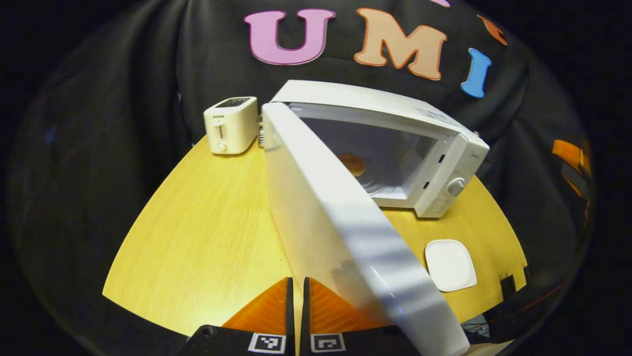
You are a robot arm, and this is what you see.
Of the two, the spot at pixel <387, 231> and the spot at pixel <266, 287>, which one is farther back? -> spot at pixel <266, 287>
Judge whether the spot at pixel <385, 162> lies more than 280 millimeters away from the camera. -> yes
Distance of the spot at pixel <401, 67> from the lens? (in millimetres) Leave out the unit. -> 606
